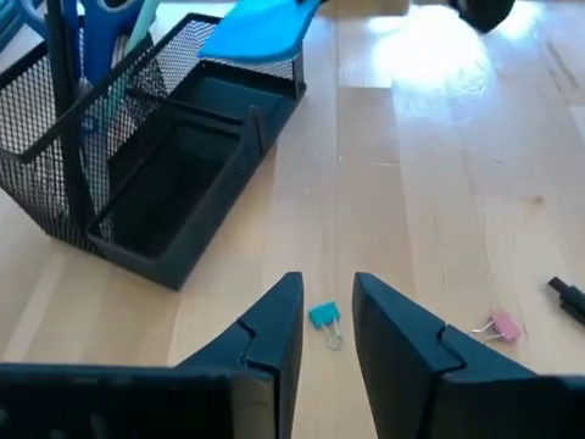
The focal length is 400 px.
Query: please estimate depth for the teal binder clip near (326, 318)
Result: It's 0.221 m away.
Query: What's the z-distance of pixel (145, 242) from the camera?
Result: Maybe 0.254 m.
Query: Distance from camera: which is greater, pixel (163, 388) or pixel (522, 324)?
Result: That's pixel (522, 324).
